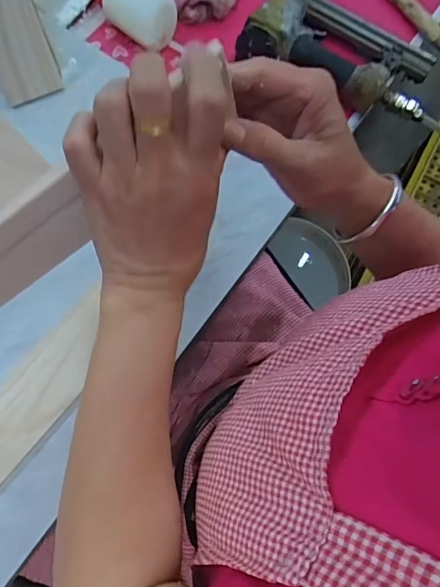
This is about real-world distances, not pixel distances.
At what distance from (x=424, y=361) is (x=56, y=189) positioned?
0.22 meters

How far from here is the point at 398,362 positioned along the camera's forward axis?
242mm

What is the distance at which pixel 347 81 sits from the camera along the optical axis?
1.979ft

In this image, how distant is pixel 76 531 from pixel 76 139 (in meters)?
0.21

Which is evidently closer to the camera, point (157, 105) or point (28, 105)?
point (157, 105)

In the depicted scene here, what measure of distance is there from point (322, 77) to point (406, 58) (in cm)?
42.3

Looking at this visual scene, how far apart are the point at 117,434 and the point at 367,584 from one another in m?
0.16

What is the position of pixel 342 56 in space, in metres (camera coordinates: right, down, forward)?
(0.157, -0.307, 0.625)

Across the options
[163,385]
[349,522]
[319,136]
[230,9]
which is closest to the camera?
[349,522]

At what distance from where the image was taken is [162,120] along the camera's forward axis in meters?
0.23

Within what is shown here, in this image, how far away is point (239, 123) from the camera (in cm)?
30.3

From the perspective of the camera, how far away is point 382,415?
0.705ft

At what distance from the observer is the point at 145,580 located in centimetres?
22.4

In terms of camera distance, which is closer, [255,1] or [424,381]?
[424,381]

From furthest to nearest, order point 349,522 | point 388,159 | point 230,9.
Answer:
point 388,159, point 230,9, point 349,522

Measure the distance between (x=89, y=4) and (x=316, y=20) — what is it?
0.33 meters

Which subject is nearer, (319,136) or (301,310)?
(319,136)

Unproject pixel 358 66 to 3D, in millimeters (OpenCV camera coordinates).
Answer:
(174, -287, 610)

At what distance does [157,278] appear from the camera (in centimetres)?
27.2

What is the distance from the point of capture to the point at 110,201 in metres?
0.25

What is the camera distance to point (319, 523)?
181mm

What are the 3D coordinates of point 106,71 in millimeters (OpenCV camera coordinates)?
(-159, -302, 617)

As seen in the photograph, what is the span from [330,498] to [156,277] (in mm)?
158
